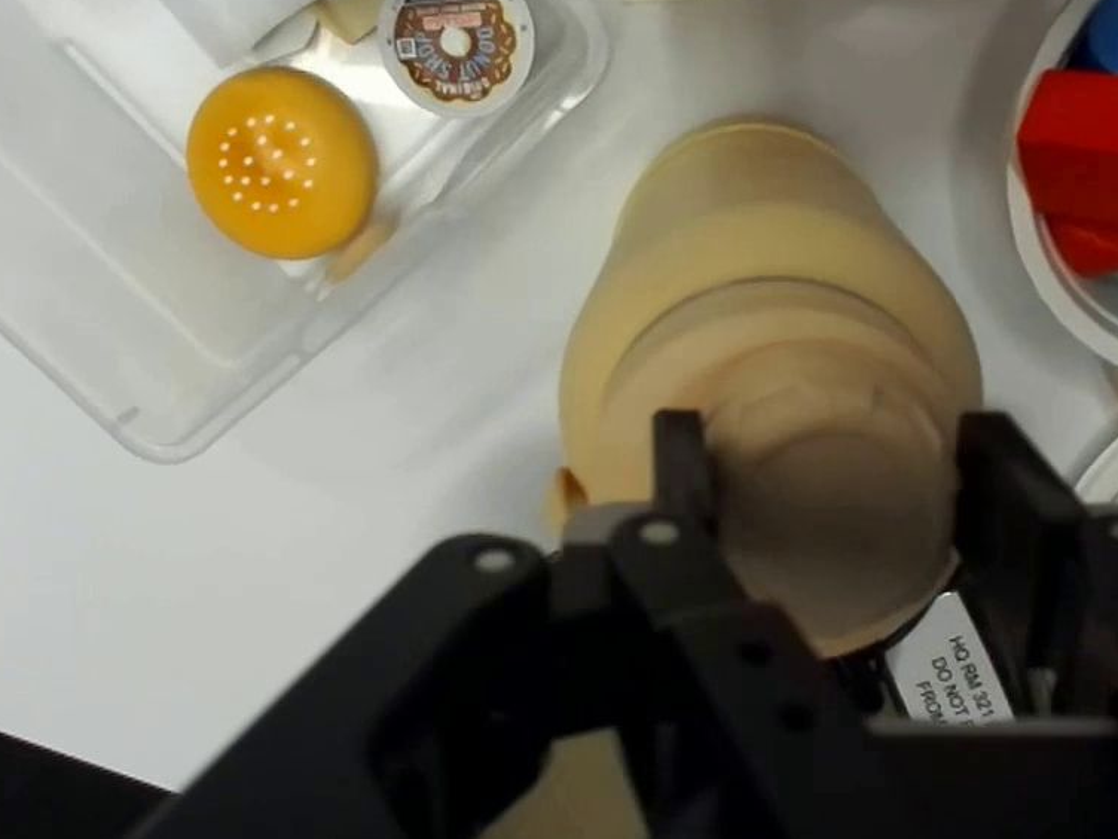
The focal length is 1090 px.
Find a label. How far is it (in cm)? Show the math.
Position in the image: (943, 673)
Edges: (900, 694), (987, 652)
Apparent span = √((987 - 900)² + (694 - 652)²) = 97 px
Real span ≈ 3.8 cm
Distance = focal length × real span / apparent span = 1090 × 3.8 / 97 = 42.7 cm
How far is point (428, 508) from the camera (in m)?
0.470
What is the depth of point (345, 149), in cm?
40.6
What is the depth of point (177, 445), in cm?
34.6
